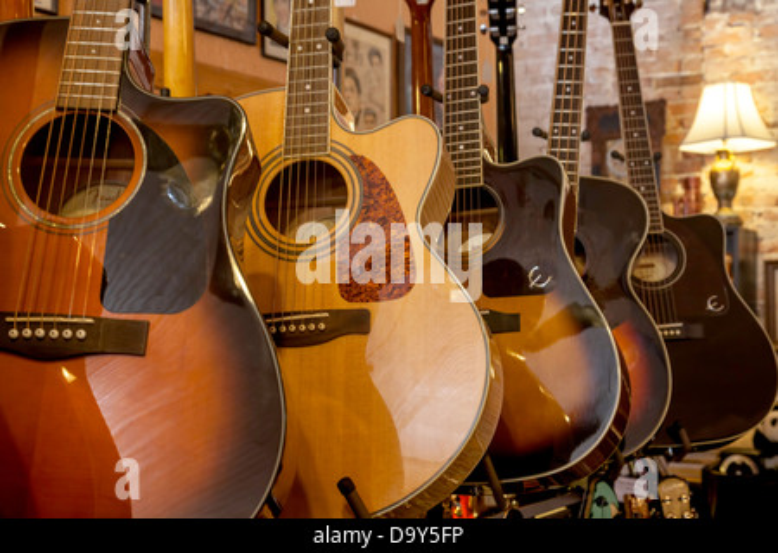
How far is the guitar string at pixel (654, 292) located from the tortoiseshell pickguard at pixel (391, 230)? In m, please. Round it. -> 1.0 m
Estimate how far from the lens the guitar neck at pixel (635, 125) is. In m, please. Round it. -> 2.6 m
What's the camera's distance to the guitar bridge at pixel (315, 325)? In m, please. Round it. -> 1.6 m
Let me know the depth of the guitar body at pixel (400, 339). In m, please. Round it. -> 1.6 m
